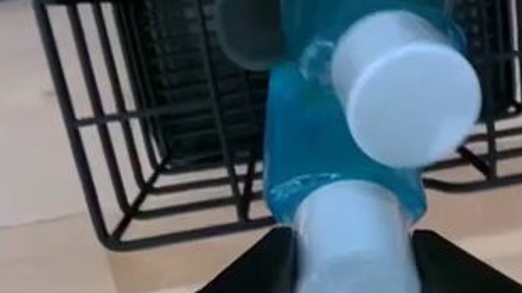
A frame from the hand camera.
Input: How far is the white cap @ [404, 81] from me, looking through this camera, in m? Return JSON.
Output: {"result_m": 0.086}
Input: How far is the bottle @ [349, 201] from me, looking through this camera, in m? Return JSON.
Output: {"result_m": 0.102}
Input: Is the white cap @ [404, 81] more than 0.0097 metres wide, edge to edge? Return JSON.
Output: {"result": true}
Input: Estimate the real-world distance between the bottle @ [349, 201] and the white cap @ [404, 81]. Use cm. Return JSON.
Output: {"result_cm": 2.6}
